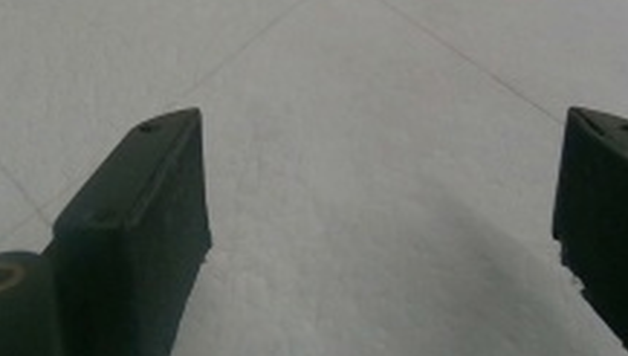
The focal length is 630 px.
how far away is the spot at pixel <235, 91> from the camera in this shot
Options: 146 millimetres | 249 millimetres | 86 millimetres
146 millimetres
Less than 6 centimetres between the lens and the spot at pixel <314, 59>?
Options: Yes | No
No
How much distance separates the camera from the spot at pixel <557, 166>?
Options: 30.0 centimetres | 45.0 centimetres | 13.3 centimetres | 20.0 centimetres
13.3 centimetres
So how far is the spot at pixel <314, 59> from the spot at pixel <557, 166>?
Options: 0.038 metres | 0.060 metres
0.060 metres
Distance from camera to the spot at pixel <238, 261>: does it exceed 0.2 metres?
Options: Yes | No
No
